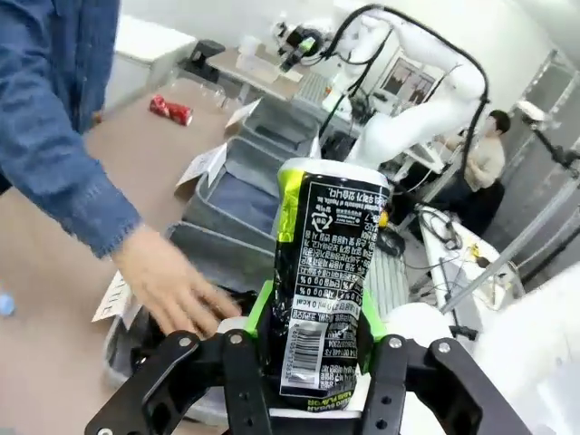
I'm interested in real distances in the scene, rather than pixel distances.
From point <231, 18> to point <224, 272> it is 2.86 metres.
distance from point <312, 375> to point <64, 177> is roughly 0.37 metres
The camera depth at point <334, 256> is 0.12 metres.
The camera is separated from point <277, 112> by 1.05 metres.
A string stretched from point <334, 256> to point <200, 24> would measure 3.28 metres.
